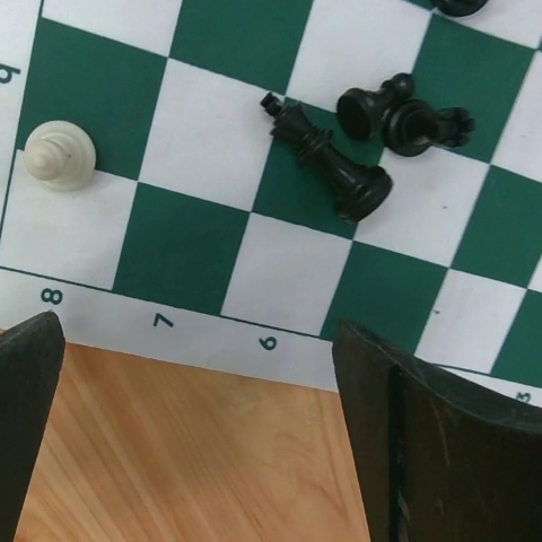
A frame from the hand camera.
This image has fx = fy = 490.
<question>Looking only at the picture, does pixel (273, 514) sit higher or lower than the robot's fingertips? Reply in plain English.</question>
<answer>Pixel (273, 514) is lower in the picture.</answer>
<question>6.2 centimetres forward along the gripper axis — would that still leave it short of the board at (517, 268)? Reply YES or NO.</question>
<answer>NO</answer>
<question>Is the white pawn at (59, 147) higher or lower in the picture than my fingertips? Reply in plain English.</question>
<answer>The white pawn at (59, 147) is higher in the picture.</answer>
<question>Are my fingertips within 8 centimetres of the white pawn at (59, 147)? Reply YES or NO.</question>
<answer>YES</answer>
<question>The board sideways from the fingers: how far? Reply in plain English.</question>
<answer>Looks like 11.7 centimetres right.</answer>
